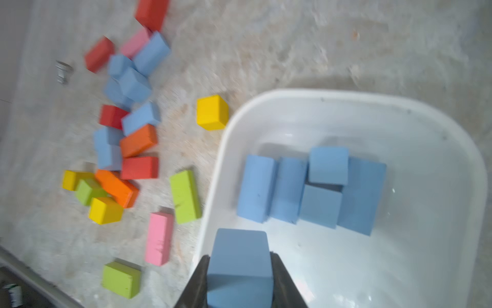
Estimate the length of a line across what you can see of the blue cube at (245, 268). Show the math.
Actual size ~ 2.8 cm
Edge pixels: (207, 268), (272, 268)
Apparent size = 272 - 207 = 65 px
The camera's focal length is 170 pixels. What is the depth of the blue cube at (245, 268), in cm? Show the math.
Distance = focal length * actual size / apparent size = 170 * 2.8 / 65 = 7.3 cm
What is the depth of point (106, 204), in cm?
25.8
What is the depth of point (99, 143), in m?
0.279
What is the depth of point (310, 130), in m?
0.183
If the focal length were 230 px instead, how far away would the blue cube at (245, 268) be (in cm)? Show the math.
Distance = focal length * actual size / apparent size = 230 * 2.8 / 65 = 9.9 cm
